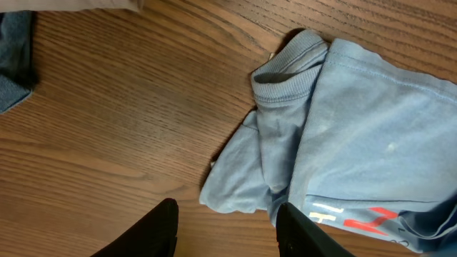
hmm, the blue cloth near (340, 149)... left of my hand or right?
right

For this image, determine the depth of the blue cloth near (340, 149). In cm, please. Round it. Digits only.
20

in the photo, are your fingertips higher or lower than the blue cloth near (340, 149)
lower

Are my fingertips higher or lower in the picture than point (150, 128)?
lower

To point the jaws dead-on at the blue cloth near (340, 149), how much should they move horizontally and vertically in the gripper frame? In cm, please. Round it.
right by 9, then down by 3

